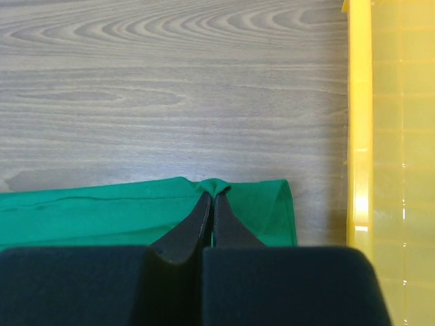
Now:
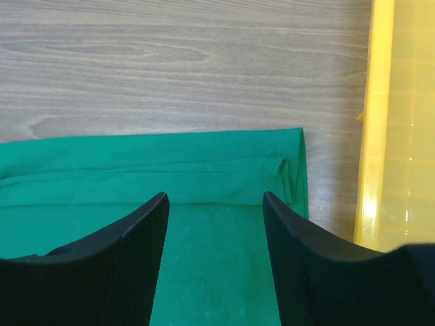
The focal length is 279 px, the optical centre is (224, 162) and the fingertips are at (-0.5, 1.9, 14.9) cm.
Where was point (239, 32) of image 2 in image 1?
[214, 71]
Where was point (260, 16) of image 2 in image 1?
[234, 53]
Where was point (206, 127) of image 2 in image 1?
[186, 175]
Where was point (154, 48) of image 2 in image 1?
[127, 92]
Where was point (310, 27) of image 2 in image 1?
[288, 62]
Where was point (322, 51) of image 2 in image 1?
[302, 88]
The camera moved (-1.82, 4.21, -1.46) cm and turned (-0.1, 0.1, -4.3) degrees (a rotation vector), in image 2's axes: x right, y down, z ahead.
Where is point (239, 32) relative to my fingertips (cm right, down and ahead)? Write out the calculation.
Match in image 1: (214, 71)
Lens distortion: small
Corrected for the turn = (214, 71) rotated by (0.1, -0.1, 4.3) degrees = (220, 70)
Disparity in y = 70 - 32 = 38 px
Pixels from centre = 70 - 162 = -92 px
Depth = (focal length * move down - pixels from centre * move ahead) / disparity = (279 * 4.21 - (-92) * (-1.46)) / 38 = (1174.59 - 134.32) / 38 = 1040.27 / 38 = 27.4 cm
Right of the camera = (x - centre x) * depth / focal length = (239 - 224) * 27.4 / 279 = 1.5 cm
Down from the camera = (y - centre y) * depth / focal length = (32 - 162) * 27.4 / 279 = -12.8 cm
From the fingertips = (right, down, depth) - fingertips = (1.5, -12.8, 27.4) - (-0.5, 1.9, 14.9) = (2.0, -14.7, 12.5) cm
Is that point where the fingertips would close? no
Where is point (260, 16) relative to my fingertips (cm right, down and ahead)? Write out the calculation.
Match in image 1: (234, 53)
Lens distortion: small
Corrected for the turn = (234, 53) rotated by (0.1, -0.1, 4.3) degrees = (242, 53)
Disparity in y = 53 - 16 = 37 px
Pixels from centre = 53 - 162 = -109 px
Depth = (focal length * move down - pixels from centre * move ahead) / disparity = (279 * 4.21 - (-109) * (-1.46)) / 37 = (1174.59 - 159.14) / 37 = 1015.45 / 37 = 27.4 cm
Right of the camera = (x - centre x) * depth / focal length = (260 - 224) * 27.4 / 279 = 3.5 cm
Down from the camera = (y - centre y) * depth / focal length = (16 - 162) * 27.4 / 279 = -14.3 cm
From the fingertips = (right, down, depth) - fingertips = (3.5, -14.3, 27.4) - (-0.5, 1.9, 14.9) = (4.0, -16.2, 12.5) cm
Is that point where the fingertips would close? no
